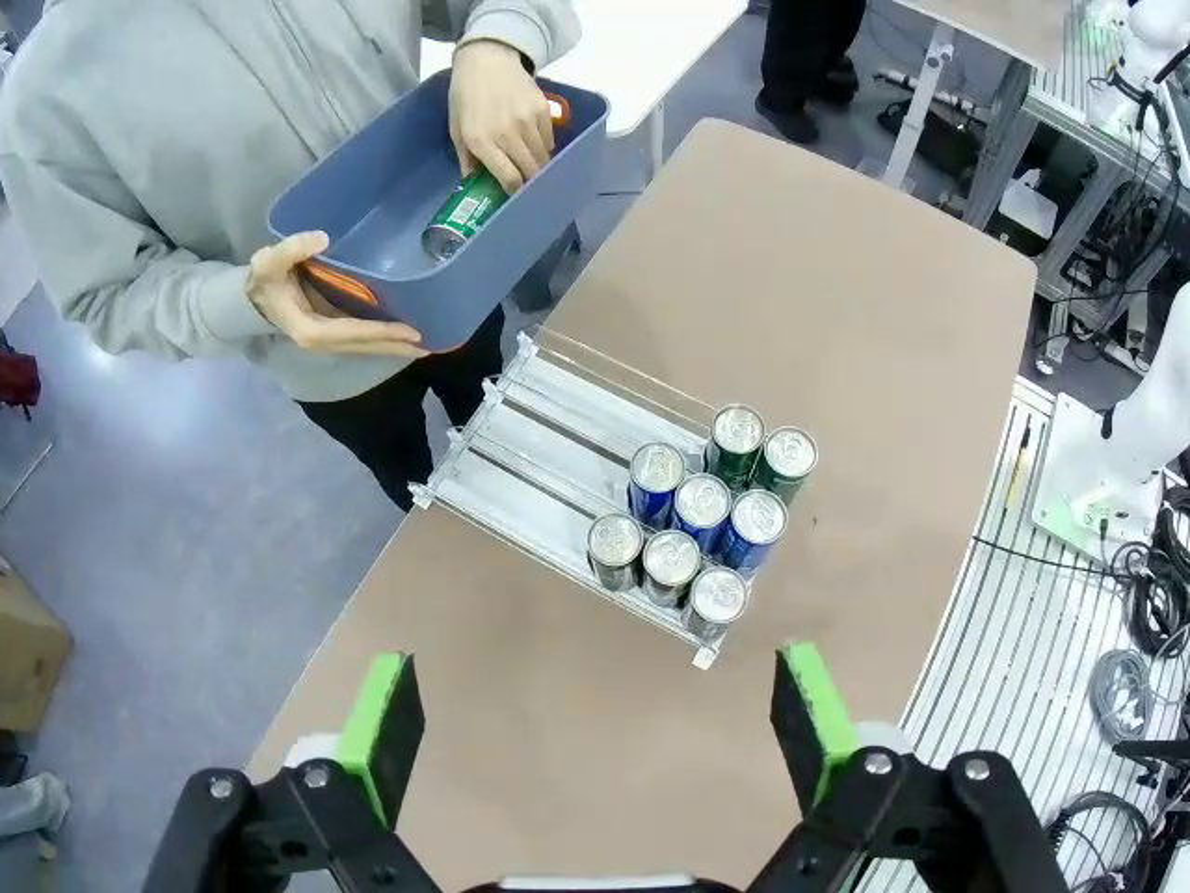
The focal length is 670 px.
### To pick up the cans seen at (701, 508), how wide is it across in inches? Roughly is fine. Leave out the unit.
2

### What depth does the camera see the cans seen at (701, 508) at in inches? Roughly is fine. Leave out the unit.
23

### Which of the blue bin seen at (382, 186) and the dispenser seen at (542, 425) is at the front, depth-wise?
blue bin

